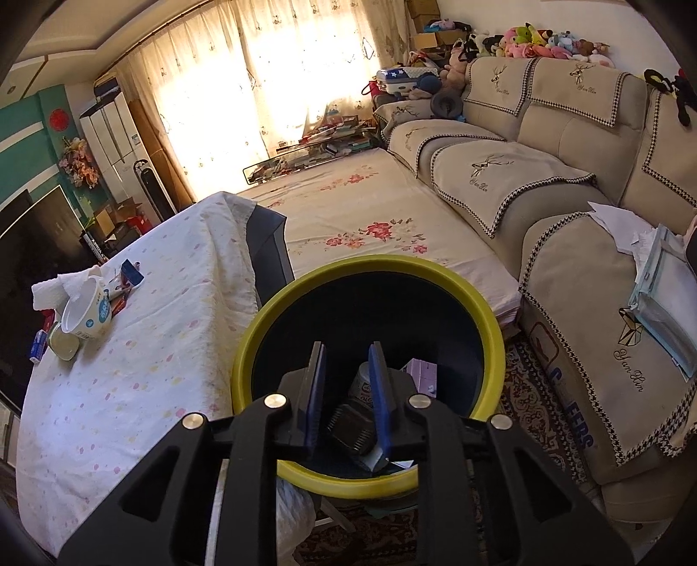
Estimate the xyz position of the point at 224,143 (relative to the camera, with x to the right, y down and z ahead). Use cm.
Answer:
(-125.8, -146.9, 228.9)

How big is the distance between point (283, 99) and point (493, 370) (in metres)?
2.830

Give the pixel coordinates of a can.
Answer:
[364, 385]

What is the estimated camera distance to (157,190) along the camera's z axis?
6.266ft

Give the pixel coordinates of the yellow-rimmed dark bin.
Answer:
[270,322]

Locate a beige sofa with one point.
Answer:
(566,183)

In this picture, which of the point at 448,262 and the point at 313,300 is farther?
the point at 448,262

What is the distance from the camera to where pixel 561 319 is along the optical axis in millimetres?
512

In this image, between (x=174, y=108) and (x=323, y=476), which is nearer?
(x=323, y=476)

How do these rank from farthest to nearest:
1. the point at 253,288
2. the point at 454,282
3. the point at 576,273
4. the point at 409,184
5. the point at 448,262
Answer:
1. the point at 409,184
2. the point at 448,262
3. the point at 576,273
4. the point at 253,288
5. the point at 454,282

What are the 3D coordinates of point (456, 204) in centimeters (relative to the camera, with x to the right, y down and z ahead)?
(46.2, -33.5, 102.3)

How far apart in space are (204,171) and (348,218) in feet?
6.755

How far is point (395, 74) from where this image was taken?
1.585 meters

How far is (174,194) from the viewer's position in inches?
88.71

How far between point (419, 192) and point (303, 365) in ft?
4.320

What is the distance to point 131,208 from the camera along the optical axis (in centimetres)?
178.8

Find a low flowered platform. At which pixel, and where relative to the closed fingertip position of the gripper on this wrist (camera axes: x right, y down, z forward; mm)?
(349, 209), offset (16, -448, 1299)

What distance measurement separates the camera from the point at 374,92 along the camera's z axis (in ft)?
6.584

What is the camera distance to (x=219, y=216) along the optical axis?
1.229 ft

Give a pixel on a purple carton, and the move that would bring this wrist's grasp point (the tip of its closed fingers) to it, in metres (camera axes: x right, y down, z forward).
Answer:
(421, 375), offset (0.094, 0.077, 0.184)

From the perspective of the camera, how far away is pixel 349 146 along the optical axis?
219.3 cm

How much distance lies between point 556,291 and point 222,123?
292.7 cm
